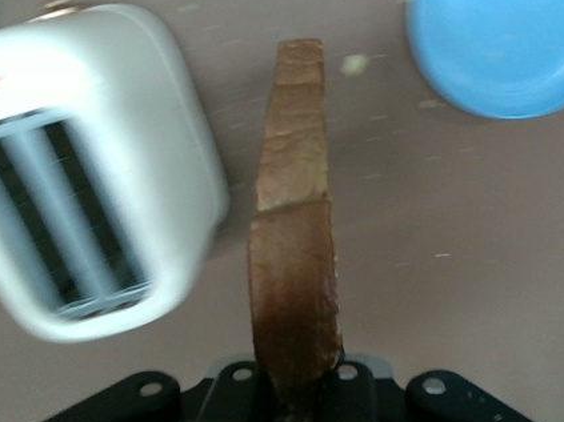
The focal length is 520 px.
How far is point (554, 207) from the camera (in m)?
0.54
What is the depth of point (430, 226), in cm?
53.9
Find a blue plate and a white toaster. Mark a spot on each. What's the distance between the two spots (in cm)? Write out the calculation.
Blue plate: pixel (523, 11), depth: about 47.0 cm
White toaster: pixel (63, 144), depth: about 33.7 cm
Gap in the image plane: about 36.9 cm
Depth gap = 47.0 - 33.7 = 13.3 cm
Straight-line distance = sqrt(gap in the image plane^2 + depth gap^2) = sqrt(36.9^2 + 13.3^2) = 39.2 cm
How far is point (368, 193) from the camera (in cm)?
52.3
